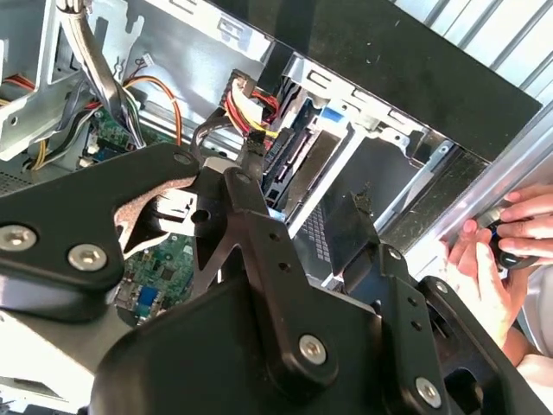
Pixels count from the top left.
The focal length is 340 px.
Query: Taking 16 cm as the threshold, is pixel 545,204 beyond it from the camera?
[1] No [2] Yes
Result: 2
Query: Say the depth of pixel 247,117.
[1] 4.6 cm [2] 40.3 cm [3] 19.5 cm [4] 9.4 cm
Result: 3
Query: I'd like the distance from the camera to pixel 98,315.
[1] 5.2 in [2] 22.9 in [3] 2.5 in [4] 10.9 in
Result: 3
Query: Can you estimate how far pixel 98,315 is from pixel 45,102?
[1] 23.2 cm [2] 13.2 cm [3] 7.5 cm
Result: 1
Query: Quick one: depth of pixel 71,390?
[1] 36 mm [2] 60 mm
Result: 2
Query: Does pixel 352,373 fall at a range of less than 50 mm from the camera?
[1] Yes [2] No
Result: 2
